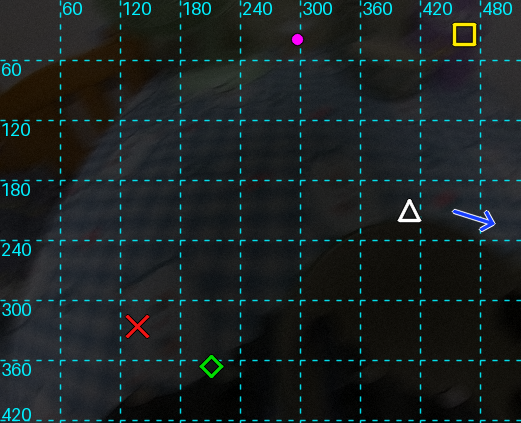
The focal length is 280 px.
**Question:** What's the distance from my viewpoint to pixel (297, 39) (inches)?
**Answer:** 16.5

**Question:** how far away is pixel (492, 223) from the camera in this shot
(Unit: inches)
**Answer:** 8.0

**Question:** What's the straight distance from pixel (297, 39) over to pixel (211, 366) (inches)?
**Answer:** 19.1

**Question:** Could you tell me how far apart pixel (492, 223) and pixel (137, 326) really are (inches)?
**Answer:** 13.0

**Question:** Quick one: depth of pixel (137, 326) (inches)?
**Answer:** 7.5

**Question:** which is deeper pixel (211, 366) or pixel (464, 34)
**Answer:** pixel (464, 34)

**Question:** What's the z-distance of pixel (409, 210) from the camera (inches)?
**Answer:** 8.8

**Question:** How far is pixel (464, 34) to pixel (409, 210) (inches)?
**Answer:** 14.9

